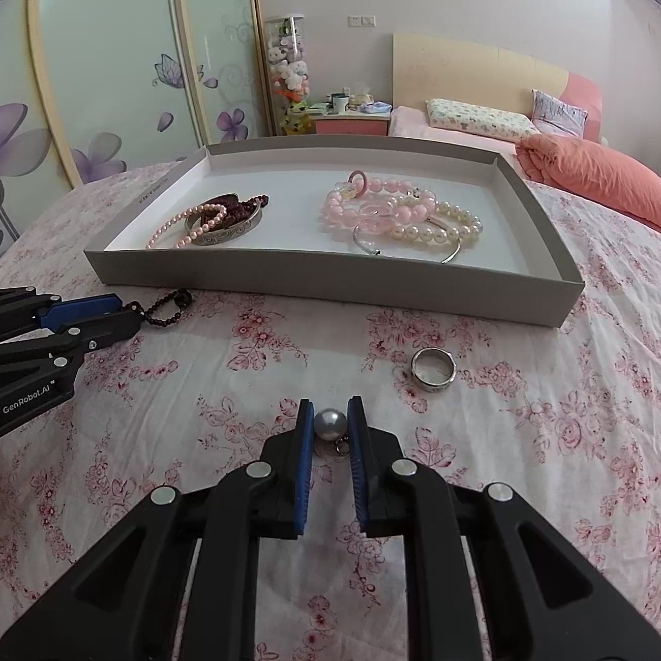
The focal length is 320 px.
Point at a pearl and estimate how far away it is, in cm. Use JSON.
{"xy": [330, 423], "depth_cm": 11.7}
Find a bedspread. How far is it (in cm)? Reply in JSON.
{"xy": [598, 384], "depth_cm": 12.2}
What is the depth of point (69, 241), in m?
0.267
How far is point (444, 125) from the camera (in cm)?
130.2
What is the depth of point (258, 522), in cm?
6.3
